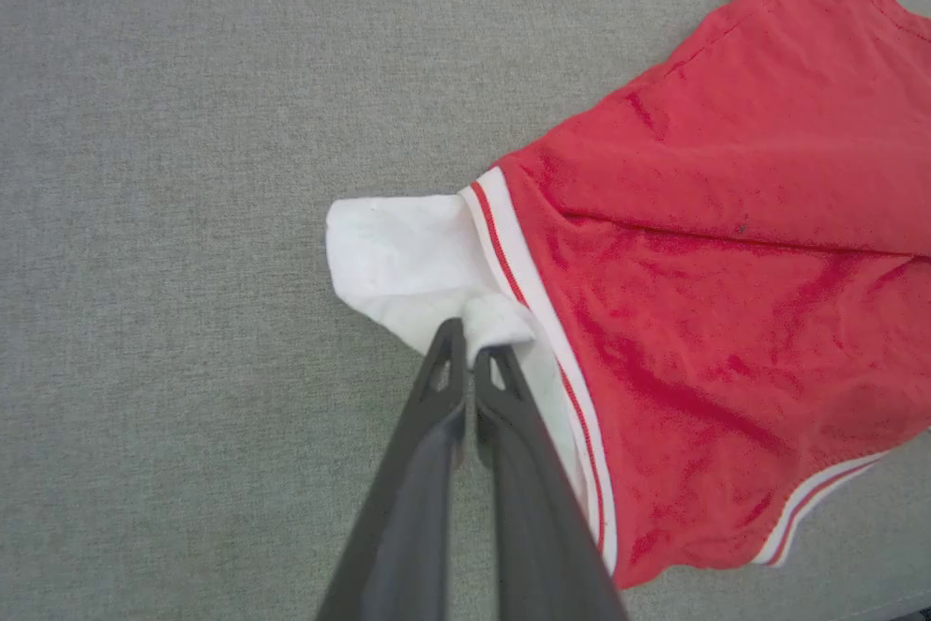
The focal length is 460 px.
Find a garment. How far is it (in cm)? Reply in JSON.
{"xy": [744, 261], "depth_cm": 19.8}
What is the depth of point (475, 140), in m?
0.199
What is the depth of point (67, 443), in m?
0.159
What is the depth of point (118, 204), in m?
0.180
